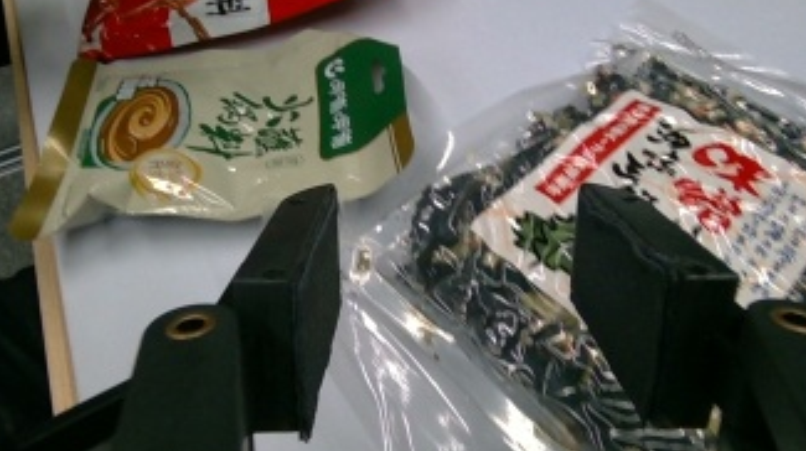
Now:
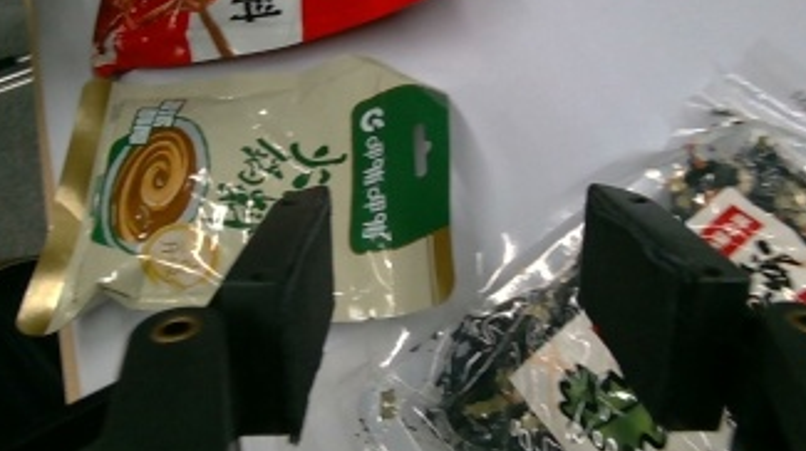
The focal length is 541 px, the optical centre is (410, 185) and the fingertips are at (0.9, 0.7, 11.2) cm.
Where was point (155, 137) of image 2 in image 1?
[140, 93]
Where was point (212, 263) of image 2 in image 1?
[195, 179]
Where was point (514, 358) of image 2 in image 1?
[471, 212]
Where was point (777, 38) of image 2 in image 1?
out of view
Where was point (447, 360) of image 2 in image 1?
[412, 220]
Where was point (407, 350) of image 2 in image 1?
[378, 220]
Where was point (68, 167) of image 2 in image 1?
[56, 122]
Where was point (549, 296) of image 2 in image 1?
[496, 168]
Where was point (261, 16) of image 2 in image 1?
[233, 11]
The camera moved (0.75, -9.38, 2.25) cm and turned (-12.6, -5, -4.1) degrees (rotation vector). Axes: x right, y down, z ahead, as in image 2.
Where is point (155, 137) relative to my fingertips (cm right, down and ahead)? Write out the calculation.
Match in image 1: (140, 93)
Lens distortion: small
With the camera's turn undone = (140, 93) rotated by (12.6, 5, 4.1) degrees = (193, -48)
Parallax in y = -48 - 137 = -185 px
Pixels from centre = -48 - 185 = -233 px
Depth = (focal length * move down - pixels from centre * move ahead) / parallax = (541 * (-9.38) - (-233) * 2.25) / (-185) = (-5074.58 - (-524.25)) / (-185) = -4550.33 / (-185) = 24.6 cm
Right of the camera = (x - centre x) * depth / focal length = (155 - 410) * 24.6 / 541 = -11.6 cm
Down from the camera = (y - centre y) * depth / focal length = (137 - 185) * 24.6 / 541 = -2.2 cm
From the fingertips = (right, down, depth) - fingertips = (-11.6, -2.2, 24.6) - (0.9, 0.7, 11.2) = (-12.5, -2.9, 13.4) cm
If I closed now, would that point be between the fingertips? no
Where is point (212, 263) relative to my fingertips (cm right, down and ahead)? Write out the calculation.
Match in image 1: (195, 179)
Lens distortion: small
With the camera's turn undone = (195, 179) rotated by (12.6, 5, 4.1) degrees = (248, 46)
Parallax in y = 46 - 263 = -217 px
Pixels from centre = 46 - 185 = -139 px
Depth = (focal length * move down - pixels from centre * move ahead) / parallax = (541 * (-9.38) - (-139) * 2.25) / (-217) = (-5074.58 - (-312.75)) / (-217) = -4761.83 / (-217) = 21.9 cm
Right of the camera = (x - centre x) * depth / focal length = (212 - 410) * 21.9 / 541 = -8.0 cm
Down from the camera = (y - centre y) * depth / focal length = (263 - 185) * 21.9 / 541 = 3.2 cm
From the fingertips = (right, down, depth) - fingertips = (-8.0, 3.2, 21.9) - (0.9, 0.7, 11.2) = (-8.9, 2.5, 10.7) cm
If I closed now, would that point be between the fingertips? no
